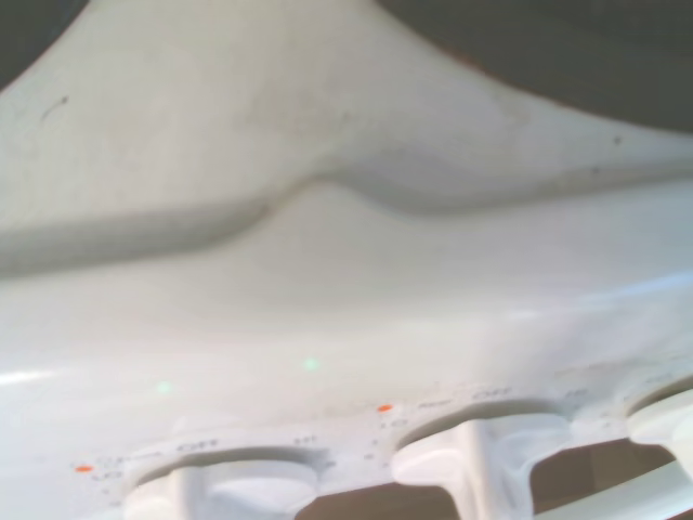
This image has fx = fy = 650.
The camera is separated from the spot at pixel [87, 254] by 130 mm.
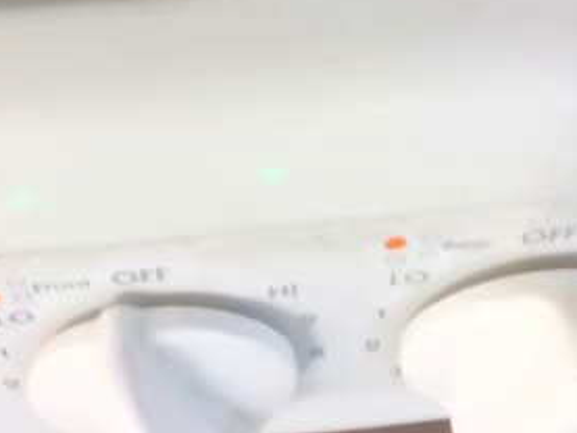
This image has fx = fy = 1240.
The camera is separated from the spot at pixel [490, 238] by 214 mm.
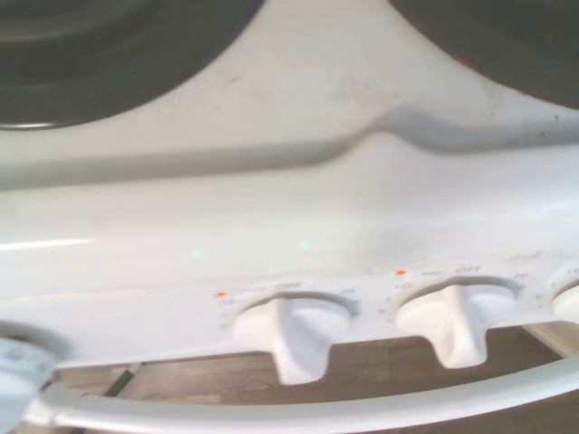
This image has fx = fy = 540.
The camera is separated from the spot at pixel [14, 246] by 175 mm.
